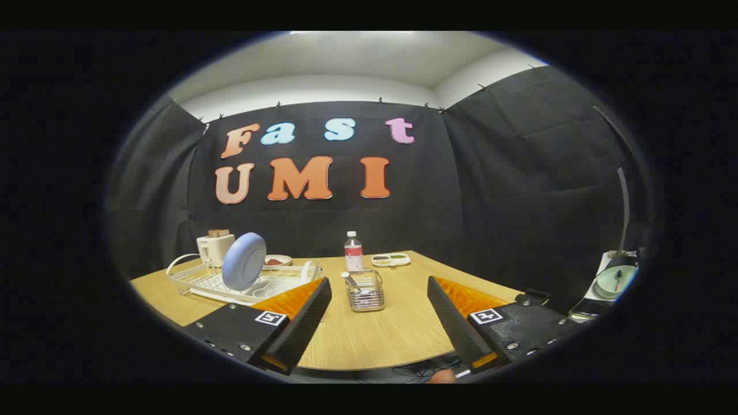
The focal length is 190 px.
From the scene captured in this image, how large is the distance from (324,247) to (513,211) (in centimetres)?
95.2

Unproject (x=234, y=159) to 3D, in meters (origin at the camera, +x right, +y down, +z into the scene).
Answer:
(-0.799, -0.369, 0.825)

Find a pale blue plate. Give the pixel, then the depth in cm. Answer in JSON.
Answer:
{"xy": [244, 261], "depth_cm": 31.0}

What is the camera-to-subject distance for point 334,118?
94.1 centimetres

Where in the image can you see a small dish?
[279, 261]

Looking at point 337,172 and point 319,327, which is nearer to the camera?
point 319,327

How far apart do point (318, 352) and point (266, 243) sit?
80.8cm

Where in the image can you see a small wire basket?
[365,291]

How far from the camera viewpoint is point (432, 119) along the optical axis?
3.487ft

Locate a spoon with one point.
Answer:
(616, 283)

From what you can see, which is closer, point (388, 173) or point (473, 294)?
point (473, 294)

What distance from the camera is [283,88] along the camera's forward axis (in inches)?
48.00

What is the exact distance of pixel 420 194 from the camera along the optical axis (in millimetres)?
1007

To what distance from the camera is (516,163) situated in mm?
693

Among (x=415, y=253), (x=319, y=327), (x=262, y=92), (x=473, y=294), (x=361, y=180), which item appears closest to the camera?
(x=473, y=294)

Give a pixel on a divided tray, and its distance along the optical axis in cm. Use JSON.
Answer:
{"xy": [390, 260], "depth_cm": 71.8}

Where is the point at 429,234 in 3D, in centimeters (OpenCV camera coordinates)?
(30.9, 12.5, 100.4)

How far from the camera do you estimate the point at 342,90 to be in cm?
135.0

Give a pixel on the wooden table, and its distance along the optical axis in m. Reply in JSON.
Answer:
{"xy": [398, 323], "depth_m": 0.290}

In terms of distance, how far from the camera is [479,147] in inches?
34.78

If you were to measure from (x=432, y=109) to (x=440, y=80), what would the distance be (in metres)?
0.999

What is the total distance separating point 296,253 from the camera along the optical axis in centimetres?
87.7

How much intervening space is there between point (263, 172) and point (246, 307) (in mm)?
993
